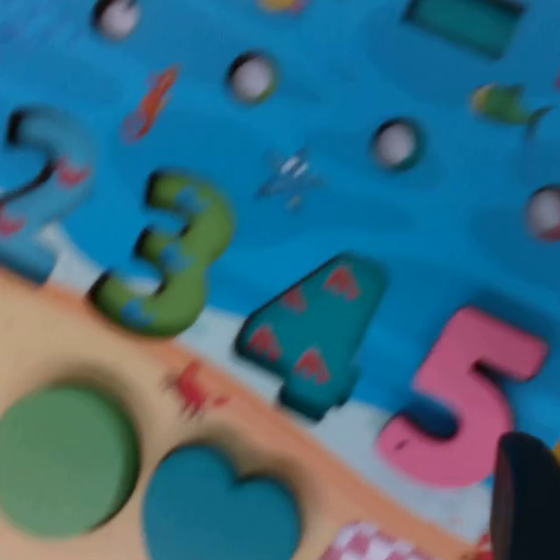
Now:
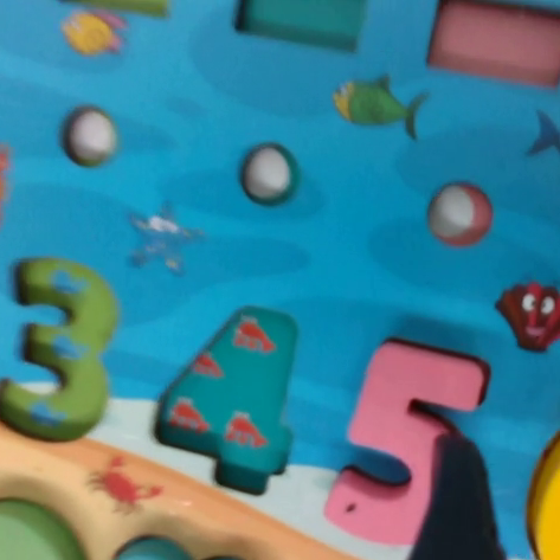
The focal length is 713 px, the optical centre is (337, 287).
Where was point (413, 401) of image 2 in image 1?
[478, 363]
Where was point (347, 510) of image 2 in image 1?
[397, 447]
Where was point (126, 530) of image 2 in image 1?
[184, 432]
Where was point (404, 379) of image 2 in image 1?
[474, 342]
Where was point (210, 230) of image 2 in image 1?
[332, 180]
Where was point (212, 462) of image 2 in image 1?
[279, 385]
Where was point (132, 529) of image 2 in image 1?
[189, 432]
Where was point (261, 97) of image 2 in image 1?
[405, 80]
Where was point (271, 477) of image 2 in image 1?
[330, 409]
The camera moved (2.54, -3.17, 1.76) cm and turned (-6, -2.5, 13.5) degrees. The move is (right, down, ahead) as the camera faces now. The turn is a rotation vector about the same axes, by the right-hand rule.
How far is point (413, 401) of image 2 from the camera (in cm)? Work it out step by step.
Same point in image 1: (478, 363)
Lens distortion: small
Corrected for the turn = (478, 363) rotated by (6, 2.5, -13.5) degrees = (515, 250)
Disparity in y = 250 - 401 = -151 px
Pixels from centre = 250 - 287 = -37 px
Depth = (focal length * move down - pixels from centre * move ahead) / disparity = (713 * (-3.17) - (-37) * 1.76) / (-151) = (-2260.21 - (-65.12)) / (-151) = -2195.09 / (-151) = 14.5 cm
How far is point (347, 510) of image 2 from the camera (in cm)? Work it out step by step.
Same point in image 1: (397, 447)
Lens distortion: small
Corrected for the turn = (397, 447) rotated by (6, 2.5, -13.5) degrees = (454, 350)
Disparity in y = 350 - 510 = -160 px
Pixels from centre = 350 - 287 = 63 px
Depth = (focal length * move down - pixels from centre * move ahead) / disparity = (713 * (-3.17) - 63 * 1.76) / (-160) = (-2260.21 - 110.88) / (-160) = -2371.09 / (-160) = 14.8 cm
